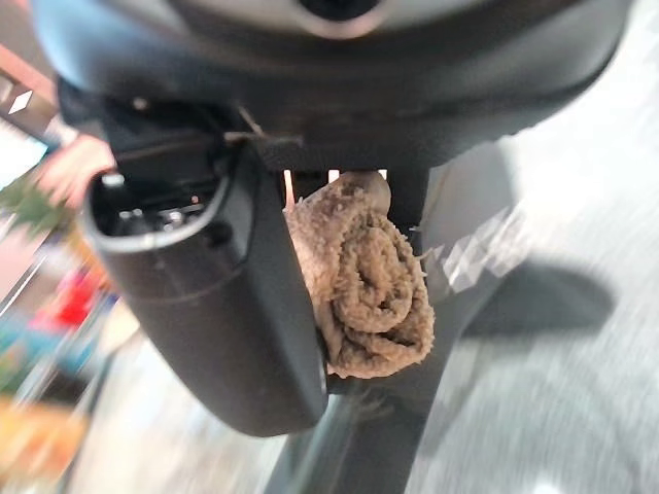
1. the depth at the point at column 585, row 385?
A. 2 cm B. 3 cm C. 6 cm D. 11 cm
D
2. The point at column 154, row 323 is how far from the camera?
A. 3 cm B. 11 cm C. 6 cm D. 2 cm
C
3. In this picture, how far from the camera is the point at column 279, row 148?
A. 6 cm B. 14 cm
A
